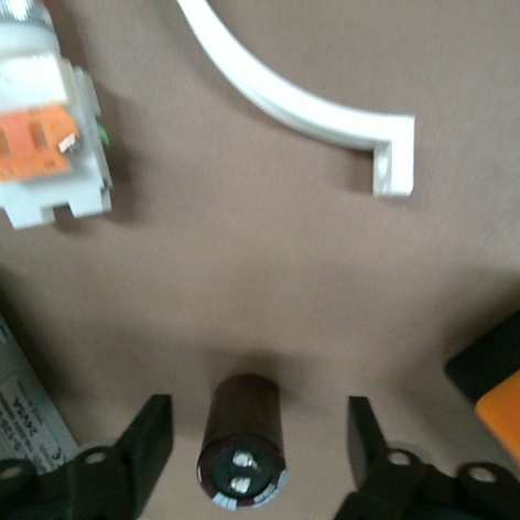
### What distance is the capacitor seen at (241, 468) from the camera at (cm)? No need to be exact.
Approximately 13 centimeters.

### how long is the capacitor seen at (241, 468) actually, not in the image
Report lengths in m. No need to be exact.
around 0.05 meters

